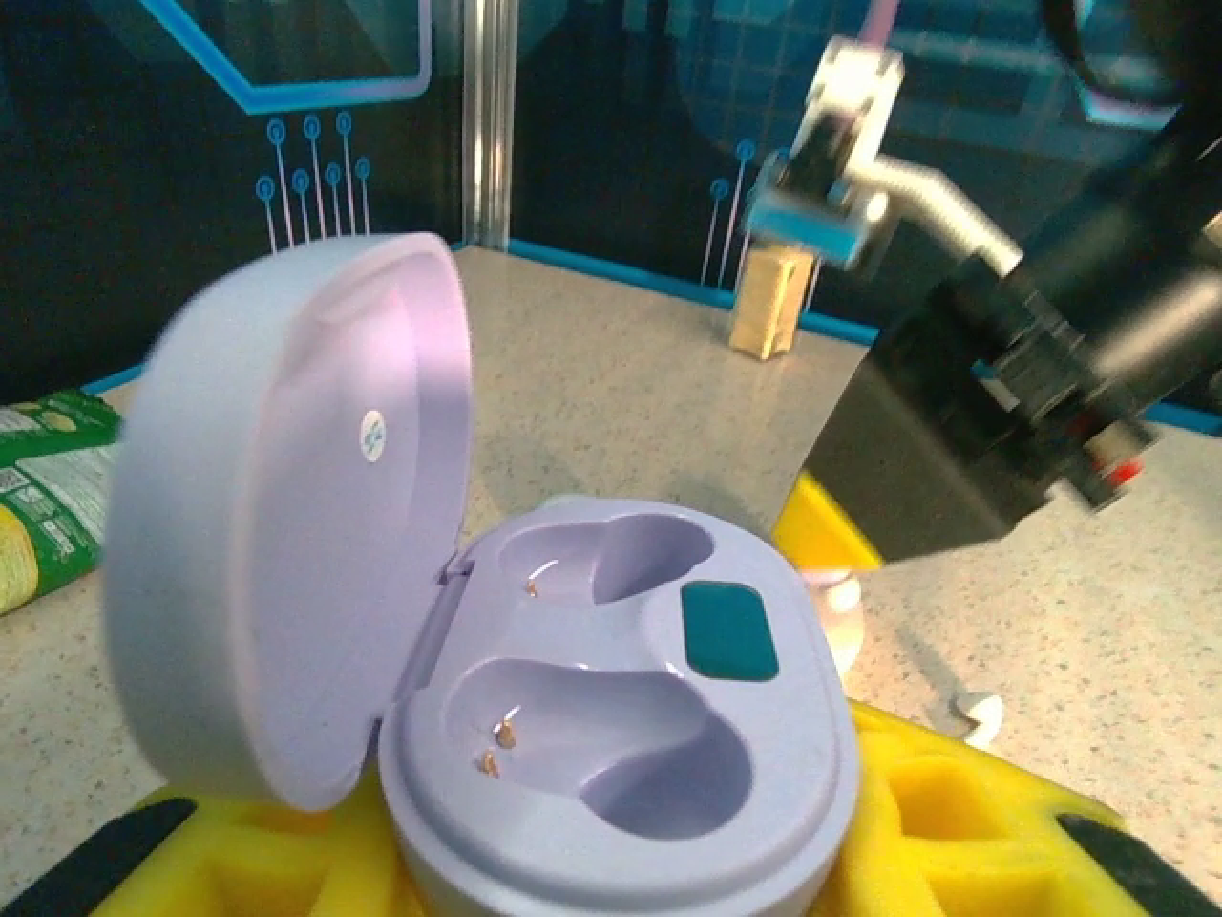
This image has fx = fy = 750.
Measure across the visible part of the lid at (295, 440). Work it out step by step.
Real size ≈ 4.1 cm
Opposite edges: (245, 794), (324, 242)
Apparent size = sqrt((324 - 245)^2 + (794 - 242)^2) = 558 px
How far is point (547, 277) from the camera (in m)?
0.717
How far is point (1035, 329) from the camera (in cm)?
16.6
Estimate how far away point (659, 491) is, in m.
0.427
